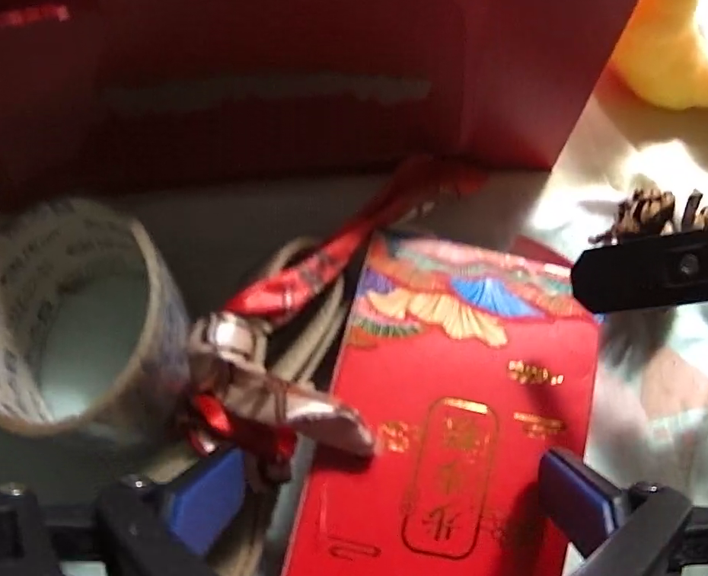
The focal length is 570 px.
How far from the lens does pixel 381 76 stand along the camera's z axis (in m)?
0.184

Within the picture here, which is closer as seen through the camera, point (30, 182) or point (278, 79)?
point (278, 79)

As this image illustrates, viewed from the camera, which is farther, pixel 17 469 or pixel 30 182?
pixel 30 182

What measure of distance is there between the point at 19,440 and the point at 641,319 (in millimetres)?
257

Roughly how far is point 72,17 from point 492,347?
162mm

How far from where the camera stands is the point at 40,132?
18.8 centimetres

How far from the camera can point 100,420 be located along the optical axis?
0.481ft

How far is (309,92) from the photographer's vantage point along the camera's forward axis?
188 millimetres

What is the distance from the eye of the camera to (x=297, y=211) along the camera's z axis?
0.230 metres

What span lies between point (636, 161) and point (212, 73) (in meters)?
0.187

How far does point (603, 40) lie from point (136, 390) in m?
0.185

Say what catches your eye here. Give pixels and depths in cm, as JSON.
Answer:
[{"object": "red box", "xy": [258, 62], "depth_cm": 17.2}, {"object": "red packet", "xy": [455, 420], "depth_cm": 15.6}]

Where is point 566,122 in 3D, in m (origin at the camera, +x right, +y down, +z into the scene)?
(0.084, -0.067, 0.209)

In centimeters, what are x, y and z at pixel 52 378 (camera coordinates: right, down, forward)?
(-12.0, 3.4, 20.1)

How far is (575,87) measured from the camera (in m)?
0.190

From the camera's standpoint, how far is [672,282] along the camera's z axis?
0.377 ft

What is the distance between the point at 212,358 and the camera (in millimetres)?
155

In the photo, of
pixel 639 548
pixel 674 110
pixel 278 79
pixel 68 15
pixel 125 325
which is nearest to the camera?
pixel 639 548
